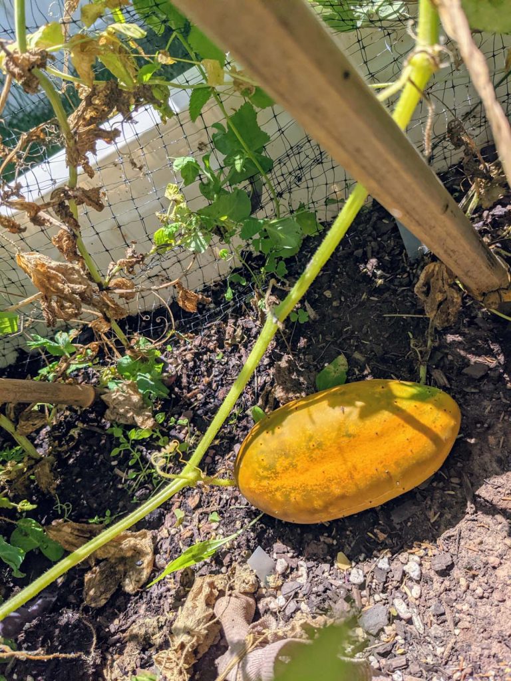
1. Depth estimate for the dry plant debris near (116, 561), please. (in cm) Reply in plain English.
I'd estimate 67.2 cm.
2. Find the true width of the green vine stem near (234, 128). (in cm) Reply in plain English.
The green vine stem near (234, 128): about 0.5 cm.
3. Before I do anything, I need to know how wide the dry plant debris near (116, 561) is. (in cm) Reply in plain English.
I'd estimate 8.0 cm.
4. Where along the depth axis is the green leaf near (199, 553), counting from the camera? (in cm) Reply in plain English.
Estimated at 61.6 cm.
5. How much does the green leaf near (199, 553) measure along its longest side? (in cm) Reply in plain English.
Around 12.3 cm long.
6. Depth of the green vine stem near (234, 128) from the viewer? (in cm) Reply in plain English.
Somewhere near 61.5 cm.
